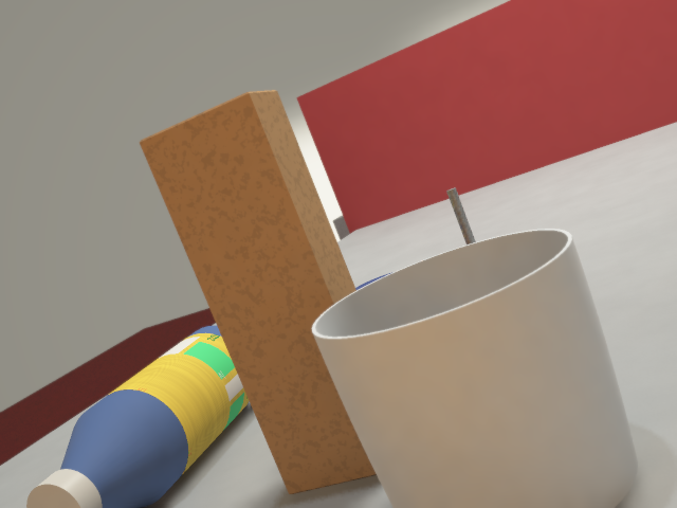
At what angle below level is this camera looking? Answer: 7 deg
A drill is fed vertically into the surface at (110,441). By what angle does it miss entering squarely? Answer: 49 deg
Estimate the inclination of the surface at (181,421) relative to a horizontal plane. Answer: 83 deg
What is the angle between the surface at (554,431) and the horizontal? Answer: 86 deg
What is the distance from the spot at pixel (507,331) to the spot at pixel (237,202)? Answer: 13.2 centimetres
